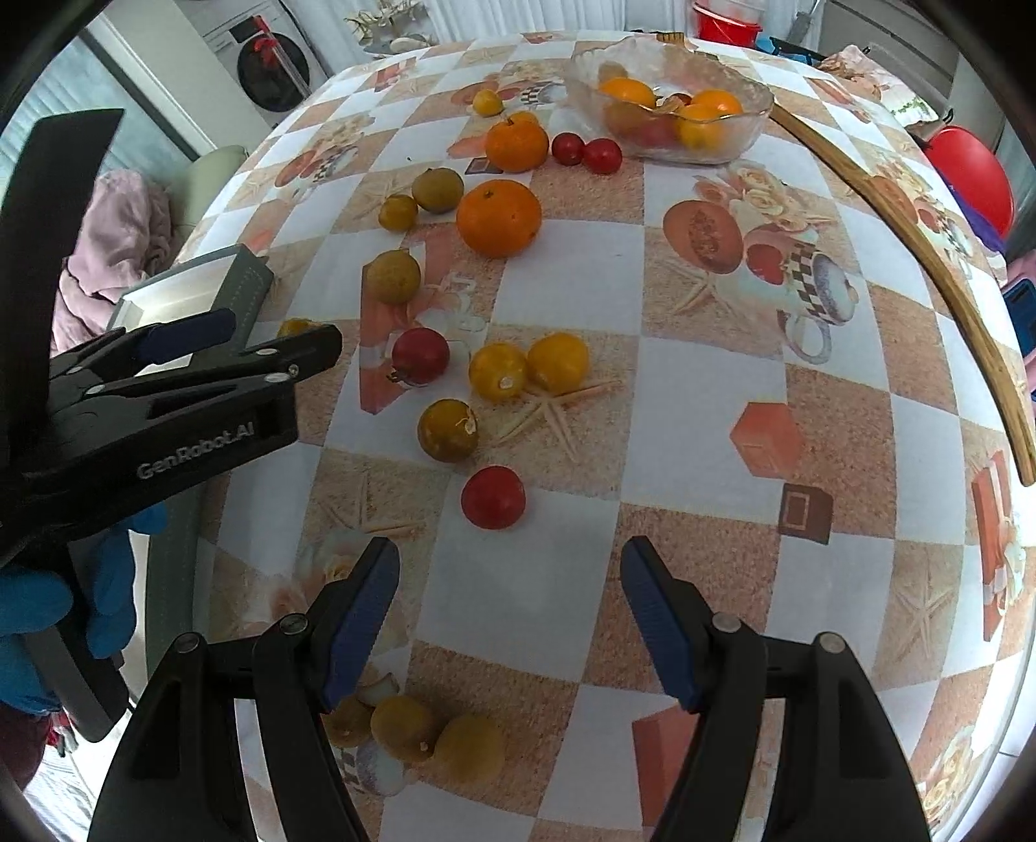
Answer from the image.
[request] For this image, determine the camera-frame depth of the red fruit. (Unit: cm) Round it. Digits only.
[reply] 13
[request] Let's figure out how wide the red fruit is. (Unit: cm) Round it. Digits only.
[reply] 2
